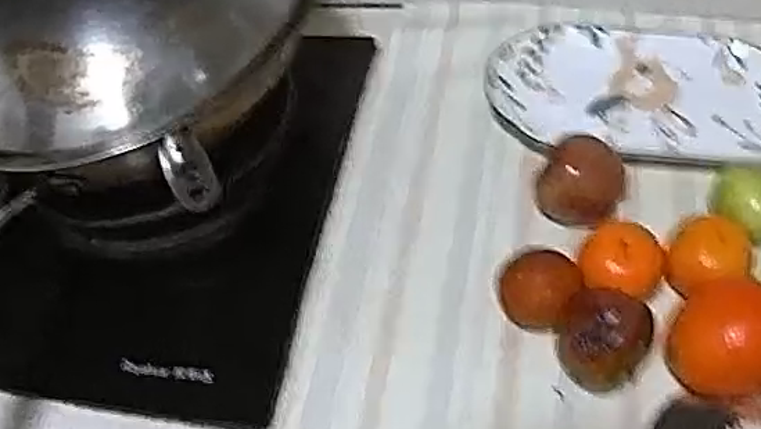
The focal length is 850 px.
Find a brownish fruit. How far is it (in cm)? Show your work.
Location: (603, 339)
Endpoints: (592, 391), (617, 291)
Size in the image = √((617 - 592)² + (391 - 291)²) = 103 px
Physical size ≈ 6.4 cm
Depth = focal length · physical size / size in the image = 850 · 6.4 / 103 = 52.8 cm
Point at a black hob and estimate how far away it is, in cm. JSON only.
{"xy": [79, 320], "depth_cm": 57.5}
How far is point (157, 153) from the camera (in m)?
0.49
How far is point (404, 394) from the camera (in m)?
0.54
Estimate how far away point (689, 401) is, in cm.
53.3
